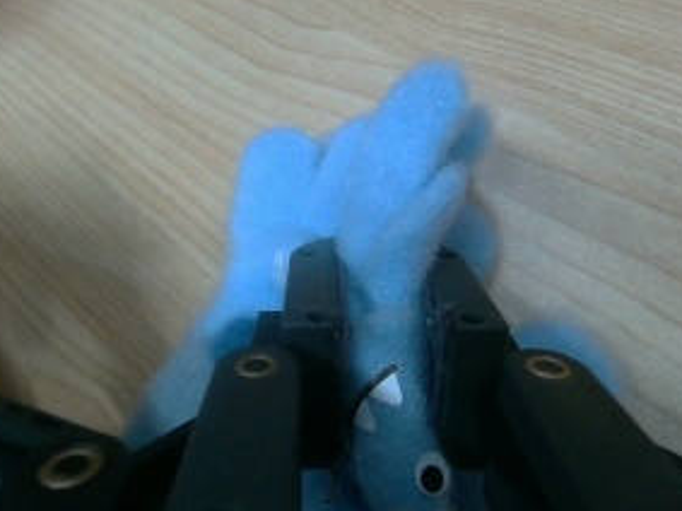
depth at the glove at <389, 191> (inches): 3.1
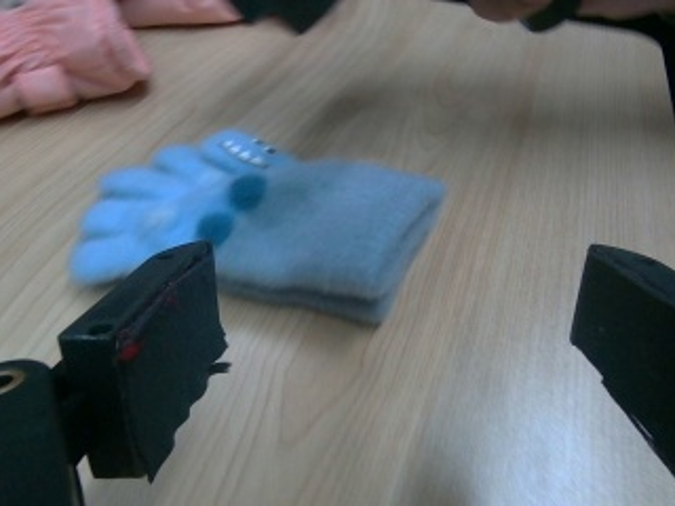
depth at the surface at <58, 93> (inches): 9.4
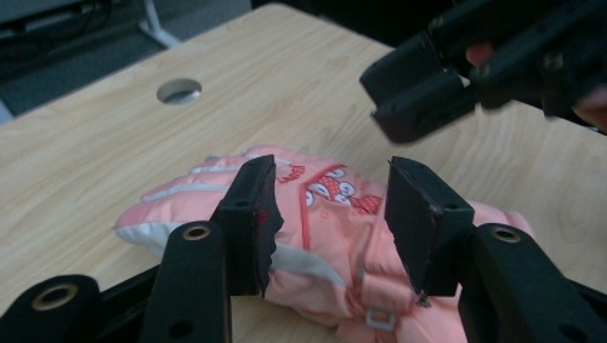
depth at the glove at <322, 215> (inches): 6.1
